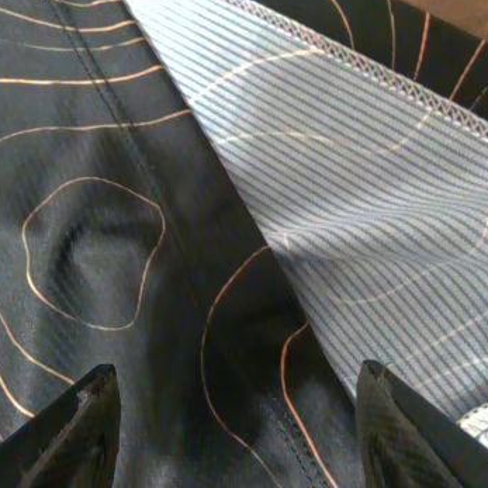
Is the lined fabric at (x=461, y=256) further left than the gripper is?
no
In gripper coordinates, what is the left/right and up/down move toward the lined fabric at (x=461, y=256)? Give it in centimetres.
right 5.3 cm; up 2.2 cm
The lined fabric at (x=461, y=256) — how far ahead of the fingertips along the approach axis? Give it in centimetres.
2.3 cm
